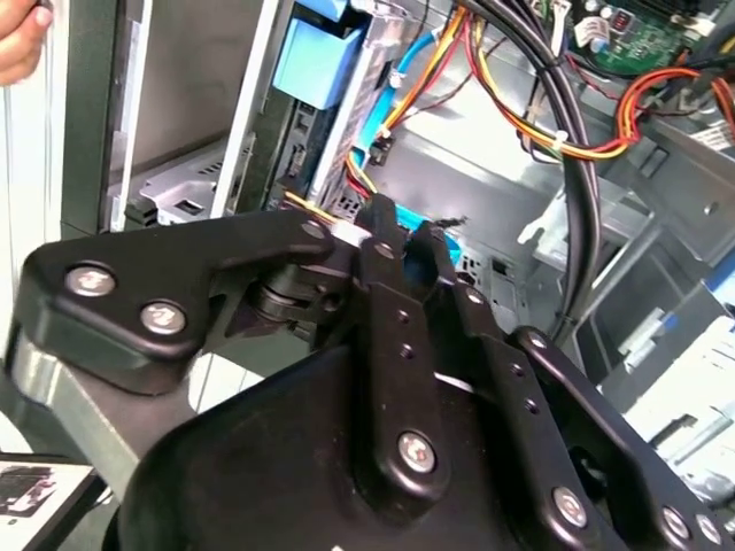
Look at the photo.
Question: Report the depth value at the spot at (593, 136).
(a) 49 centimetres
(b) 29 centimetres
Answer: b

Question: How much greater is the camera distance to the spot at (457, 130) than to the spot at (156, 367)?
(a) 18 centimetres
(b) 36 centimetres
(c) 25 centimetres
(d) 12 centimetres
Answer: c

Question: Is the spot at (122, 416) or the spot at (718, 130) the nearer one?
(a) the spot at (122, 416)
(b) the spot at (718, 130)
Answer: a

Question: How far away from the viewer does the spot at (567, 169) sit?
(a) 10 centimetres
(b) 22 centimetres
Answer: b

